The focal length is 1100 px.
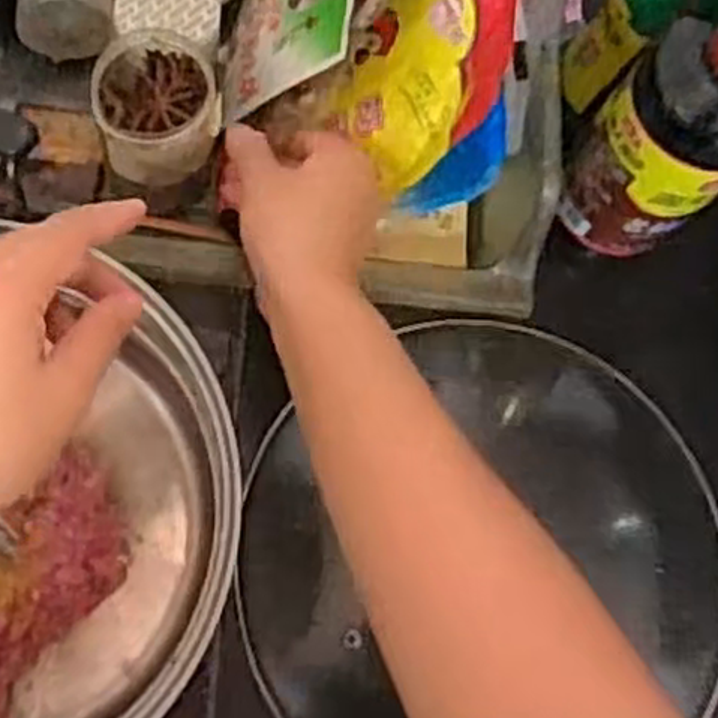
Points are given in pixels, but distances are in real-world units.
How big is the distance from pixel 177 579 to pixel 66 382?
241 mm

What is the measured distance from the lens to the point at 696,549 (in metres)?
0.64

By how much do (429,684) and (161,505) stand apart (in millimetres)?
239

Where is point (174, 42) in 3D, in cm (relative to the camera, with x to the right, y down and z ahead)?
(-9.4, -16.2, 54.2)

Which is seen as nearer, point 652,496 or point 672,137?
point 672,137

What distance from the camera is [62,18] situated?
0.60 m

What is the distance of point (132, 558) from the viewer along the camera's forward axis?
594 mm

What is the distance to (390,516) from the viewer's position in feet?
1.40

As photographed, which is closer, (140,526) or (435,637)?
(435,637)

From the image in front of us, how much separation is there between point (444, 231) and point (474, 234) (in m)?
0.02

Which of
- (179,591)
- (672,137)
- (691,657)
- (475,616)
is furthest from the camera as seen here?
(691,657)

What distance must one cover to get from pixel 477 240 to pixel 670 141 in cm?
15.7

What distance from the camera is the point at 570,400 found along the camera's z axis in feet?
2.35

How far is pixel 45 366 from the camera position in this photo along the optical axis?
36.2 cm

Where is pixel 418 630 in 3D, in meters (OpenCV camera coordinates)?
(0.020, 0.094, 0.410)

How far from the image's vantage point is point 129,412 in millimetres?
626

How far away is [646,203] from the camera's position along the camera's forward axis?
560mm

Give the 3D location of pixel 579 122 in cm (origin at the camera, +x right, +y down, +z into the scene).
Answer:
(12.1, -13.2, 61.1)

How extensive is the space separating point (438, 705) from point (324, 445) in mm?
106

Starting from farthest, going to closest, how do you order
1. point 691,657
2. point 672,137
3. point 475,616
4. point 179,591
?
point 691,657 → point 179,591 → point 672,137 → point 475,616

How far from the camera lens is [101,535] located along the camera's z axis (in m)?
0.56

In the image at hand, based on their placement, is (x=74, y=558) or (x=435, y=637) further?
(x=74, y=558)

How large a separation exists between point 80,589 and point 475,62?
12.78 inches
